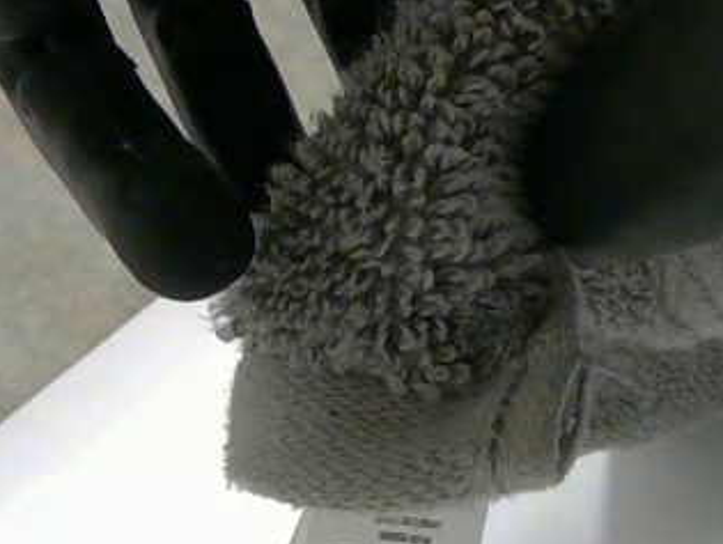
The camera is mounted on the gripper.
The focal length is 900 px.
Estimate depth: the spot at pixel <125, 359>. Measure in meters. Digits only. 0.661
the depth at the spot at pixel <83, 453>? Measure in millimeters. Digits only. 572
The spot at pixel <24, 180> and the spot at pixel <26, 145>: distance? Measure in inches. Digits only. 1.0
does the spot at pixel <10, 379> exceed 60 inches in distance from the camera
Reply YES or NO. NO
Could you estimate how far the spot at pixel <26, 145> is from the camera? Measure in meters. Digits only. 0.670
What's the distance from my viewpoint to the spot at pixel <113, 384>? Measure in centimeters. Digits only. 63.2
